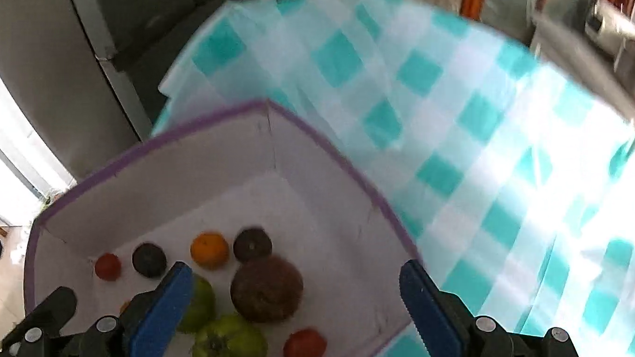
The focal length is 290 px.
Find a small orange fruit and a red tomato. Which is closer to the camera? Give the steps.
Small orange fruit: at (208, 250), depth ≈ 28.2 cm
Red tomato: at (304, 345), depth ≈ 22.7 cm
Comparison: 22.7 < 28.2
Closer: red tomato
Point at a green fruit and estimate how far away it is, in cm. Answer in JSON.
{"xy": [229, 350], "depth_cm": 20.1}
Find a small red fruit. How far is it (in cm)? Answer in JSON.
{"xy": [107, 265], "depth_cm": 27.9}
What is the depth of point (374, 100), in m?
0.36
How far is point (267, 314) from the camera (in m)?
0.23
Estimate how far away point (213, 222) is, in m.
0.33
